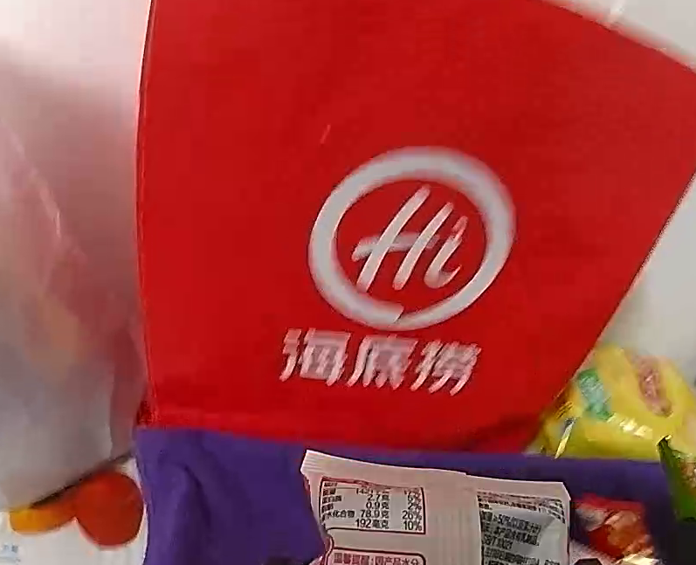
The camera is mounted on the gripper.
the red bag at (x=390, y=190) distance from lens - 8.2 inches
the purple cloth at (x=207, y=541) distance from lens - 8.8 inches
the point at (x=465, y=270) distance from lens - 9.2 inches
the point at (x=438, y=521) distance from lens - 3.9 inches
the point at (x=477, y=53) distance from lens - 7.0 inches
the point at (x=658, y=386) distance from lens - 14.6 inches
